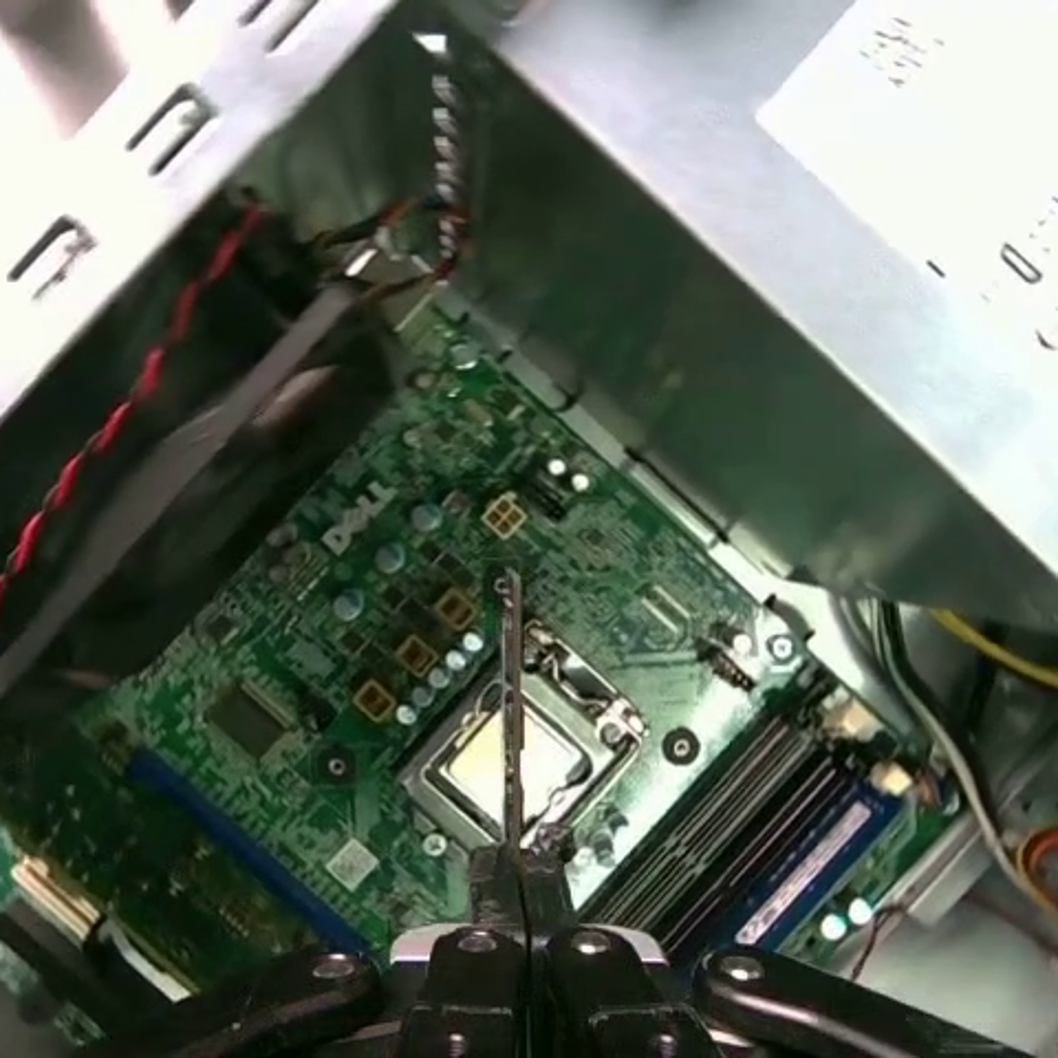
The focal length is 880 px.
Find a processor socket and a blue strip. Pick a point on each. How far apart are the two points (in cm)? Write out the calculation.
Processor socket: at (580, 739), depth ≈ 26.4 cm
Blue strip: at (148, 770), depth ≈ 25.8 cm
Difference in the image plane ≈ 12.9 cm
Depth difference = 26.4 - 25.8 = 0.6 cm
Distance = sqrt(difference in the image plane^2 + depth difference^2) = sqrt(12.9^2 + 0.6^2) = 12.9 cm
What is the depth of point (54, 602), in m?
0.123
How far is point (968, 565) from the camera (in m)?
0.148
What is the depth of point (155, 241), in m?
0.109
